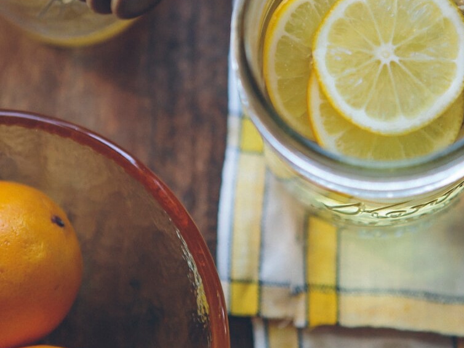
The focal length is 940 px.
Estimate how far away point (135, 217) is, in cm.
36.5
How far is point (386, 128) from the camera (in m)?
0.331
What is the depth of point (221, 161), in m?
0.412
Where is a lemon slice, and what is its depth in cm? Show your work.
Pixel: (376, 142)
Edge pixels: (312, 125), (456, 137)
Apparent size = √((456 − 312)² + (137 − 125)²) = 144 px
Physical size ≈ 5.2 cm
Distance = focal length × physical size ÷ apparent size = 940 × 5.2 ÷ 144 = 33.9 cm
